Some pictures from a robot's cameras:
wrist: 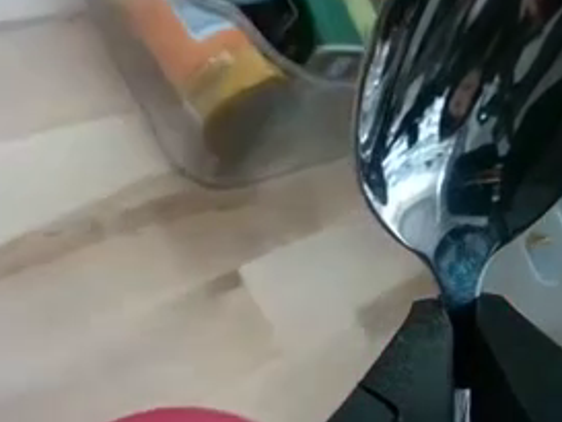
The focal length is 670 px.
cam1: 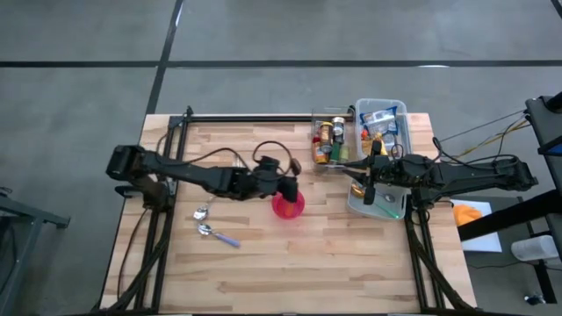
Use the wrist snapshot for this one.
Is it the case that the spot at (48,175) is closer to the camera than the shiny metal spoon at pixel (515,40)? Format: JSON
{"estimate": false}
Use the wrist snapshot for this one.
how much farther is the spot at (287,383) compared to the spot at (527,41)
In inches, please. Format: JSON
{"estimate_in": 7.9}
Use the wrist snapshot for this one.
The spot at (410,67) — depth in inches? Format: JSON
{"estimate_in": 3.9}
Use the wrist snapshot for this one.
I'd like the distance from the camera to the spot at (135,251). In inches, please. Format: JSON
{"estimate_in": 11.6}
